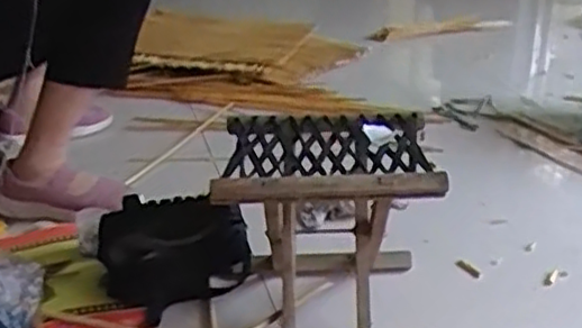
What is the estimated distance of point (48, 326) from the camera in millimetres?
1025

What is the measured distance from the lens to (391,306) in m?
1.03

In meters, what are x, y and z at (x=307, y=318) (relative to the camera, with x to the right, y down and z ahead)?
(0.023, 0.214, 1.034)

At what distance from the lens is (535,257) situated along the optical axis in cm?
116.8

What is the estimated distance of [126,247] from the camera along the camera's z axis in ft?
3.62

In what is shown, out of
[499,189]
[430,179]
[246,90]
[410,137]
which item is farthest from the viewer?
[246,90]

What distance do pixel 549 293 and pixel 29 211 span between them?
0.87 m

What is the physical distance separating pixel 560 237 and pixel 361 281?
394 mm

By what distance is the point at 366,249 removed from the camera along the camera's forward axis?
102.1cm

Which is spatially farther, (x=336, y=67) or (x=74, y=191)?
(x=336, y=67)

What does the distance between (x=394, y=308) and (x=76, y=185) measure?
659mm

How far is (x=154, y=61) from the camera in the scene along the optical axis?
6.437 ft

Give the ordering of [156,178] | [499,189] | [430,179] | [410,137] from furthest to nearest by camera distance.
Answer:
1. [156,178]
2. [499,189]
3. [410,137]
4. [430,179]

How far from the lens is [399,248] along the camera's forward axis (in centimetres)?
116.1

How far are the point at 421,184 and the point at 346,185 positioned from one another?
0.09 metres

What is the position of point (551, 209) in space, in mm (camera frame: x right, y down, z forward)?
(463, 81, 1310)

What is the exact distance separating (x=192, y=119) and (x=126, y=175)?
1.024ft

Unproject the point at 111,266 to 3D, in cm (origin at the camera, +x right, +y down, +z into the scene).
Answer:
(-26.6, 15.3, 112.8)

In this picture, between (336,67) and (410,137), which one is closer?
(410,137)

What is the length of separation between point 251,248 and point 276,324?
0.662 feet

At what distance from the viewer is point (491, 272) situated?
115.0 centimetres

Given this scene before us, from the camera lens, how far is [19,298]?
0.98m

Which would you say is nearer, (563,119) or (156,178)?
(156,178)
